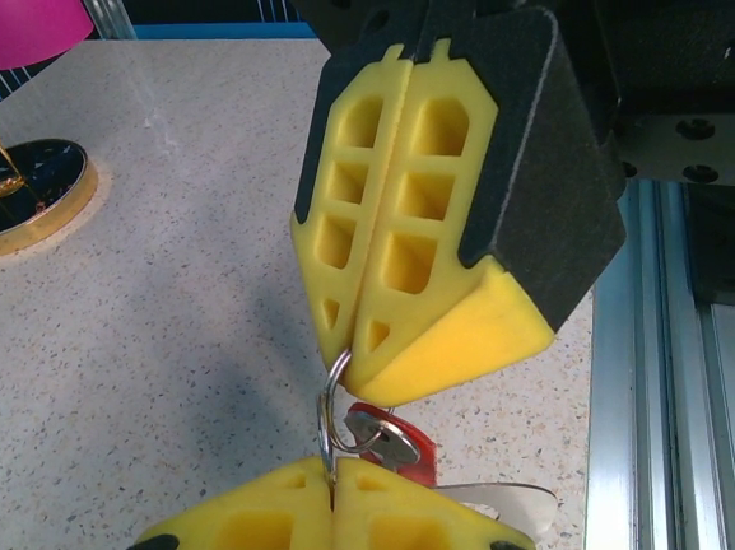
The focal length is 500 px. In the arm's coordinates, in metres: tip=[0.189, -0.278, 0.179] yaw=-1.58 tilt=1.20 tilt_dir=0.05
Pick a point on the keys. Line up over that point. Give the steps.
Keys: pixel (394, 442)
Going straight down, the gripper lands: below the picture
Offset right in the picture ≈ 0.012 m
Offset up in the picture ≈ 0.015 m
Picture right, in the arm's axes = (cos(yaw), sin(yaw)) = (cos(-1.58), sin(-1.58)) = (-0.009, -1.000)
Picture up, in the arm's axes = (-sin(yaw), cos(yaw)) = (1.000, -0.009)
Move = offset right × picture right + offset up × picture up = 0.012 × (-0.009, -1.000) + 0.015 × (1.000, -0.009) = (0.015, -0.012) m
New position = tip + move = (0.189, -0.278) + (0.015, -0.012) = (0.204, -0.290) m
Distance to move = √(0.015² + (-0.012)²) = 0.019 m
Lined up already (within 0.02 m)? 0.019 < 0.02, so yes
